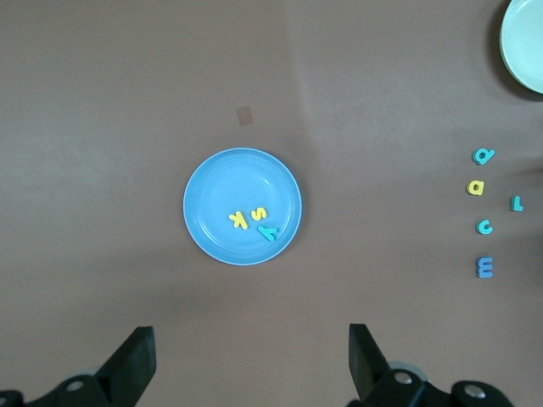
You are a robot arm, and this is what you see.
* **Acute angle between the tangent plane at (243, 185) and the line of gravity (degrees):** 89 deg
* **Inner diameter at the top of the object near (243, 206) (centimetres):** 19 centimeters
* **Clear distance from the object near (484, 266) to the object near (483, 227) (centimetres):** 4 centimeters
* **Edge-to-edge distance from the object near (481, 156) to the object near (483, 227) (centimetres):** 9 centimeters
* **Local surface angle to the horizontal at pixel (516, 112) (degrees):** 0 deg
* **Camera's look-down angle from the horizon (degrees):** 85 deg
